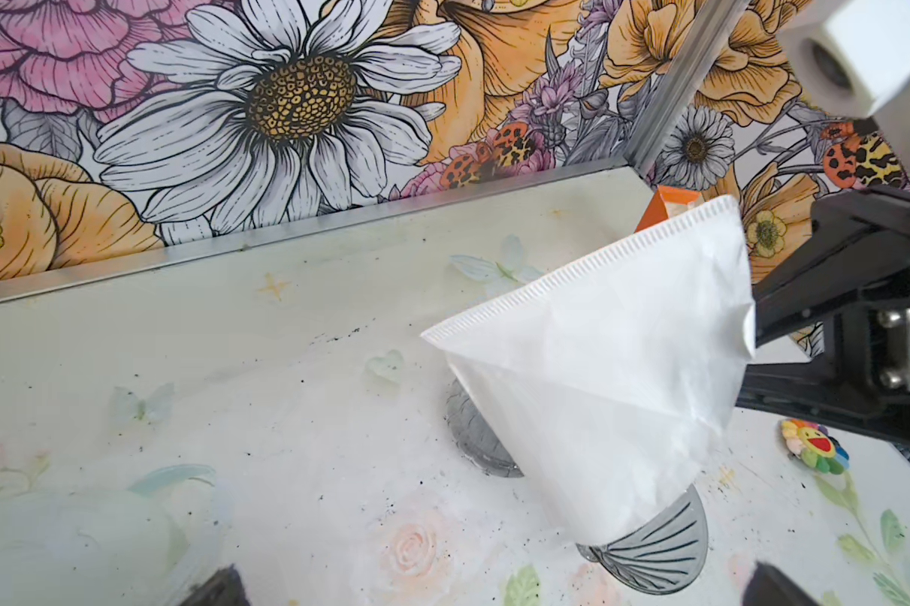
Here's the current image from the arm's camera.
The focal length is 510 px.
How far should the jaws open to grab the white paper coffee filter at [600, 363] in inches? 3.9 in
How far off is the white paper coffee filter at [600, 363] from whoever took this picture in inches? 7.1 in
